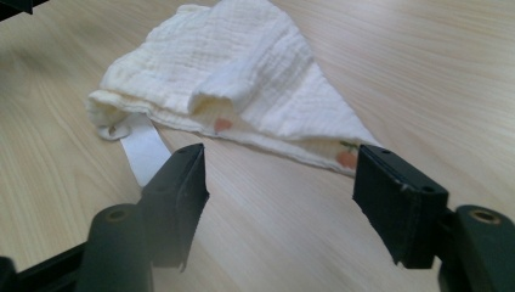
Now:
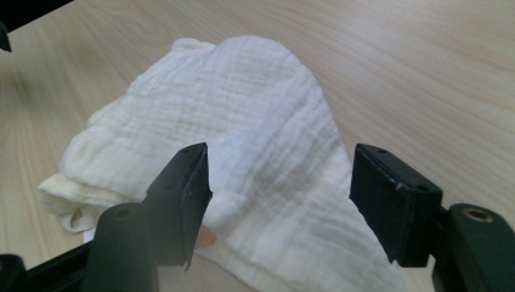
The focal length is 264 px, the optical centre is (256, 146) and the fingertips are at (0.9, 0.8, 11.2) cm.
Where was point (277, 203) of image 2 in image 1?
[274, 95]
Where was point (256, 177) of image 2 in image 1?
[259, 72]
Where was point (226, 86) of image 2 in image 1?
[228, 27]
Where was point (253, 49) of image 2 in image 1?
[246, 2]
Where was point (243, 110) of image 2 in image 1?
[242, 42]
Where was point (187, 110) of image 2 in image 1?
[200, 44]
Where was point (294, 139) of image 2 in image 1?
[283, 51]
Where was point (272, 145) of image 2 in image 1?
[268, 54]
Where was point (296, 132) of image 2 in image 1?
[284, 47]
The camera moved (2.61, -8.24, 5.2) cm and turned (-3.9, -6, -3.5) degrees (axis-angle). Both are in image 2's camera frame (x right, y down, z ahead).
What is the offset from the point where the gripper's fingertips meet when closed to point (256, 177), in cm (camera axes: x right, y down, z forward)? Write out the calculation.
In image 1: (259, 72)
Lens distortion: small
Corrected for the turn = (259, 72) rotated by (3.9, 6, 3.5) degrees = (292, 53)
Disparity in y = 53 − 177 = -124 px
Pixels from centre = 53 − 146 = -93 px
Depth = (focal length × move down − pixels from centre × move ahead) / disparity = (264 × (-8.24) − (-93) × 5.2) / (-124) = (-2175.36 − (-483.6)) / (-124) = -1691.76 / (-124) = 13.6 cm
Right of the camera = (x − centre x) × depth / focal length = (256 − 256) × 13.6 / 264 = 0.0 cm
Down from the camera = (y − centre y) × depth / focal length = (177 − 146) × 13.6 / 264 = 1.6 cm
Offset = (right, down, depth) − fingertips = (0.0, 1.6, 13.6) − (0.9, 0.8, 11.2) = (-0.9, 0.8, 2.4) cm
Is that point where the fingertips would close? no
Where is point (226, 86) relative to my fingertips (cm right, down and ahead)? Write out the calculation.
In image 1: (228, 27)
Lens distortion: small
Corrected for the turn = (228, 27) rotated by (3.9, 6, 3.5) degrees = (263, 5)
Disparity in y = 5 − 86 = -81 px
Pixels from centre = 5 − 146 = -141 px
Depth = (focal length × move down − pixels from centre × move ahead) / disparity = (264 × (-8.24) − (-141) × 5.2) / (-81) = (-2175.36 − (-733.2)) / (-81) = -1442.16 / (-81) = 17.8 cm
Right of the camera = (x − centre x) × depth / focal length = (226 − 256) × 17.8 / 264 = -2.0 cm
Down from the camera = (y − centre y) × depth / focal length = (86 − 146) × 17.8 / 264 = -4.0 cm
Offset = (right, down, depth) − fingertips = (-2.0, -4.0, 17.8) − (0.9, 0.8, 11.2) = (-2.9, -4.8, 6.6) cm
Is that point where the fingertips would close? no
